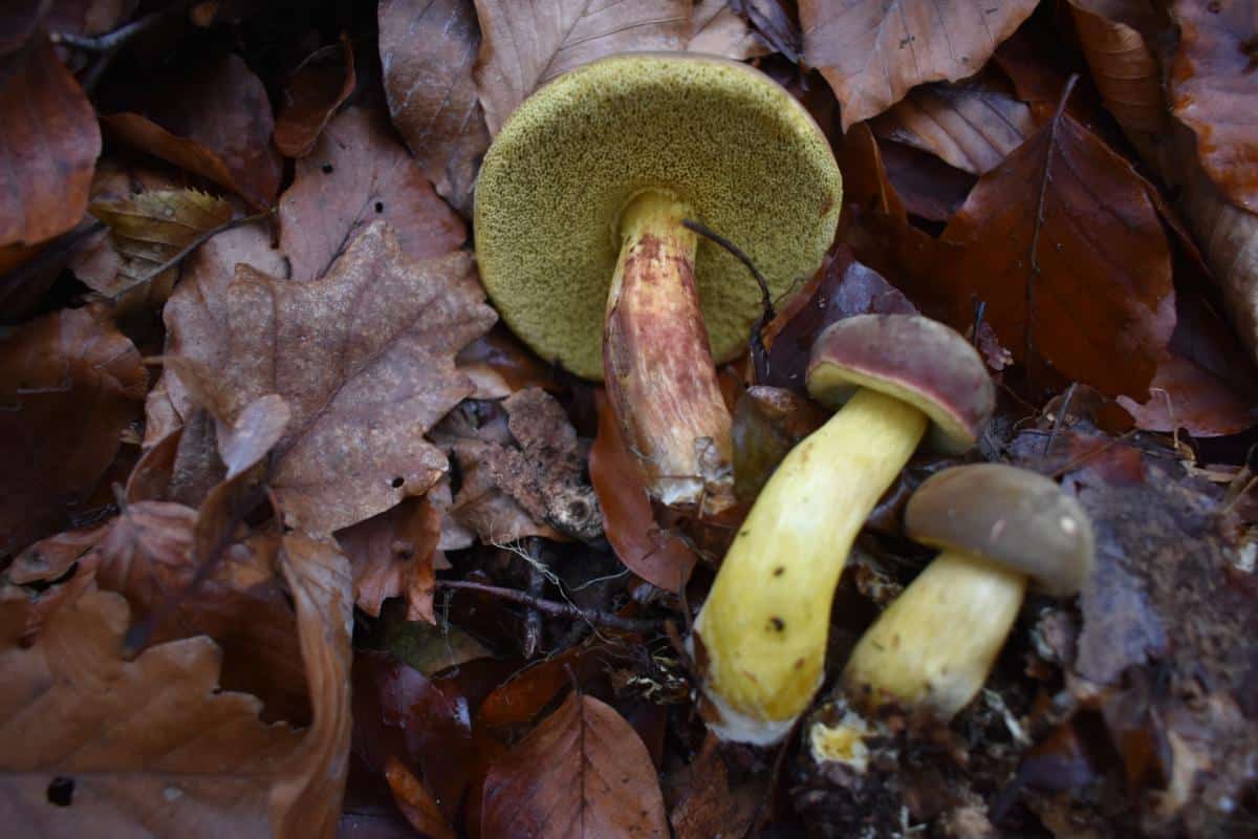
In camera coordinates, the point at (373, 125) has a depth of 210 millimeters.
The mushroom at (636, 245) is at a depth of 202 millimeters.
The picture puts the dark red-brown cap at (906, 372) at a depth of 151 millimeters.
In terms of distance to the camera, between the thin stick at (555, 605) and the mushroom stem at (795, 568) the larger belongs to the thin stick.
